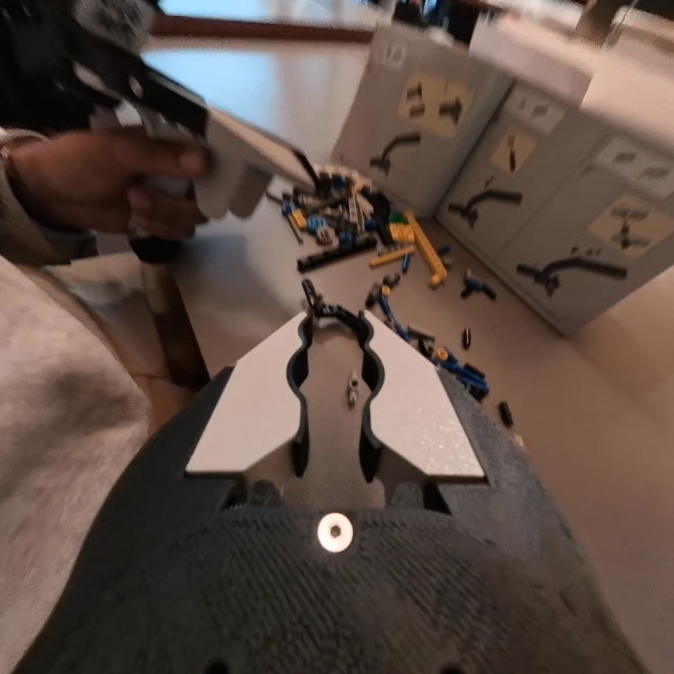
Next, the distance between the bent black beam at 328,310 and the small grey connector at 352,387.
~6.0 cm

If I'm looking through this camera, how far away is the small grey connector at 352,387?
About 19.3 cm from the camera.

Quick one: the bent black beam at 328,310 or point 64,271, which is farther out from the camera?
Point 64,271 is the more distant one.

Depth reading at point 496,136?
Looks like 25.9 cm.

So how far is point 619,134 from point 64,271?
Somewhere around 47.0 cm.

